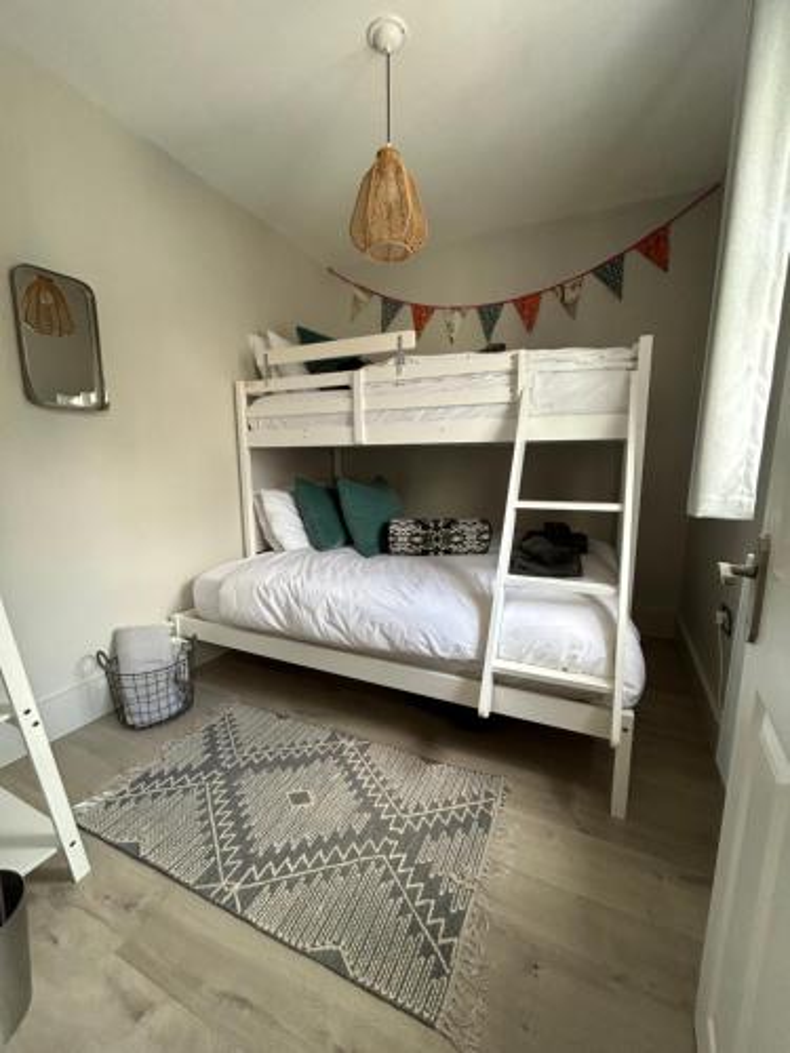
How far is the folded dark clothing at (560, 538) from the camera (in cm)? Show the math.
Opposite edges: (527, 532), (587, 551)
Physical size ≈ 32.7 cm
Apparent size = √((587 - 527)² + (551 - 532)²) = 63 px
Focal length ≈ 430 px
Distance from the camera = focal length × physical size / apparent size = 430 × 32.7 / 63 = 223.2 cm
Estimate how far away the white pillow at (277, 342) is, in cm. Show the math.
Opposite edges: (254, 367), (307, 367)
Physical size ≈ 30.2 cm
Apparent size = 307 - 254 = 53 px
Distance from the camera = focal length × physical size / apparent size = 430 × 30.2 / 53 = 245.0 cm
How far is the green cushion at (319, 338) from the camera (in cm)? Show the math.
Opposite edges: (297, 326), (360, 368)
Physical size ≈ 44.0 cm
Apparent size = √((360 - 297)² + (368 - 326)²) = 76 px
Distance from the camera = focal length × physical size / apparent size = 430 × 44.0 / 76 = 248.9 cm
